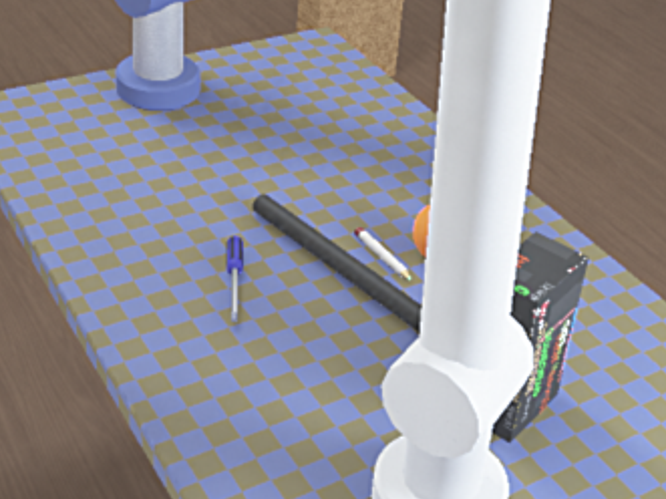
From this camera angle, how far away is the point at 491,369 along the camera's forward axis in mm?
918

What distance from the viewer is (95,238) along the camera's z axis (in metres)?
1.315

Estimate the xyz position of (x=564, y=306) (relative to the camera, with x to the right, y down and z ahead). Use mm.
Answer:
(210, 51, 1067)

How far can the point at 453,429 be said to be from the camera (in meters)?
0.919

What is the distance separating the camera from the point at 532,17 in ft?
2.442

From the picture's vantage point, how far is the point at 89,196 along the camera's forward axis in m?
1.379

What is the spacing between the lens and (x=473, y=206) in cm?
82.3

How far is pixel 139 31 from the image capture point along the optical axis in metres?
1.504

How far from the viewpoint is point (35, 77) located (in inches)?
111.37

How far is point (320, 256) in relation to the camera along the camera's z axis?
1.294 meters
